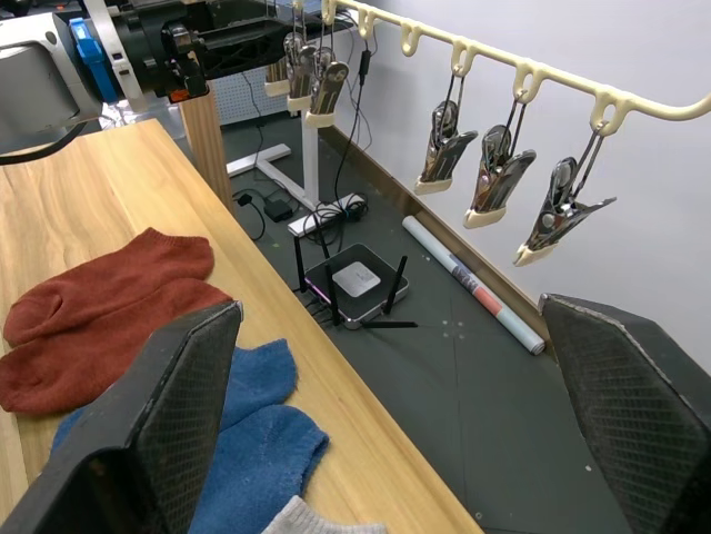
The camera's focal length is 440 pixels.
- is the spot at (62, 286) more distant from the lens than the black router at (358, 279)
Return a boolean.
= false
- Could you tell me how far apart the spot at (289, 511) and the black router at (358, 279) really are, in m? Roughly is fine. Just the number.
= 1.01
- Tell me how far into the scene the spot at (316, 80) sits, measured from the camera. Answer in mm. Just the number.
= 292
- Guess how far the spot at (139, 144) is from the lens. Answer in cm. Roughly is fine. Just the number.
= 62
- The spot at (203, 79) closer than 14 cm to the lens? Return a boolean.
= false
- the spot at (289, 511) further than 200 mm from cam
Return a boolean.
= true
